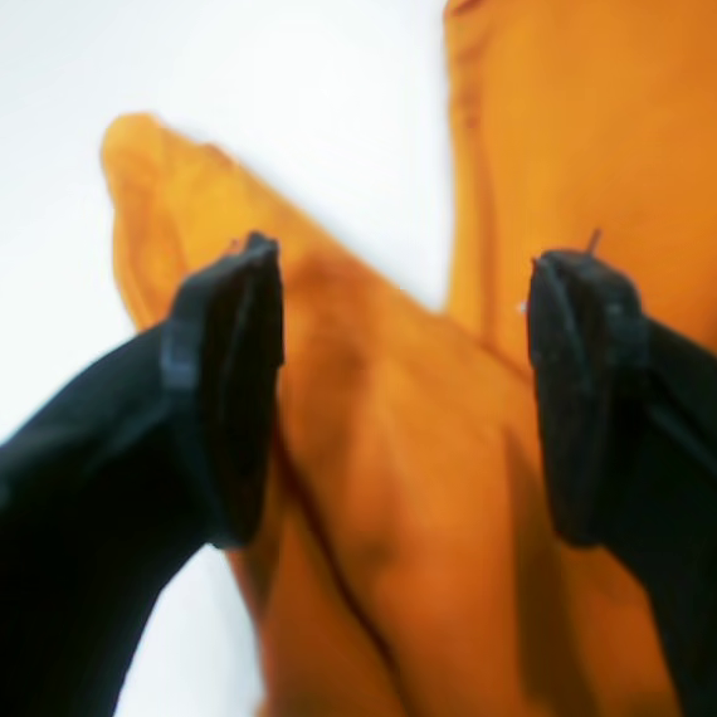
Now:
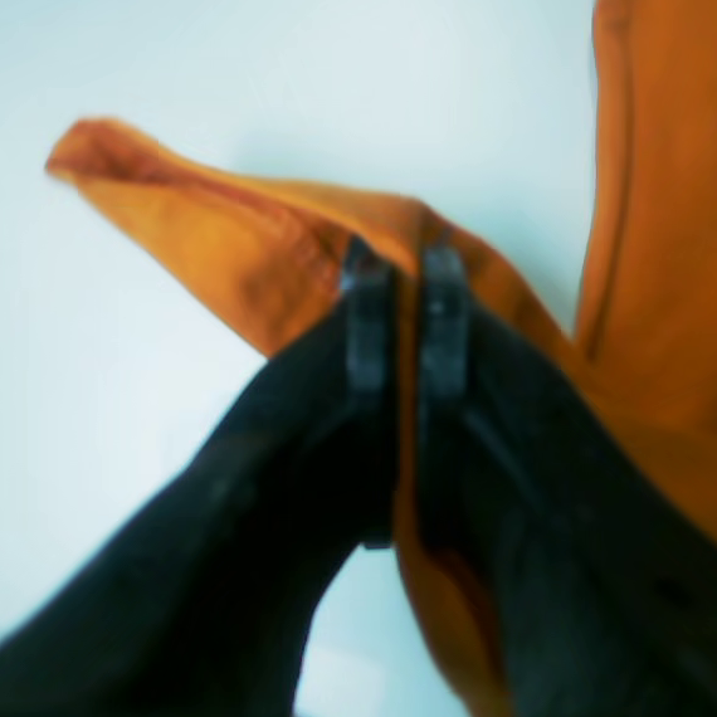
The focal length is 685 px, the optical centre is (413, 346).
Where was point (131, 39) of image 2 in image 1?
out of view
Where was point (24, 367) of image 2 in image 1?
out of view
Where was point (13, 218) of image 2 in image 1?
out of view
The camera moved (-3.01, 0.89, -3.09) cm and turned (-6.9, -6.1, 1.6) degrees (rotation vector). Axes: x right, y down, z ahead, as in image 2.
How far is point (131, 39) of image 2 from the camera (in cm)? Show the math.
In image 1: out of view, so can't triangulate
Depth by eye ≈ 21.6 cm
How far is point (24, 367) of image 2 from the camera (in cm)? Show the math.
In image 1: out of view, so can't triangulate
Depth by eye ≈ 20.4 cm
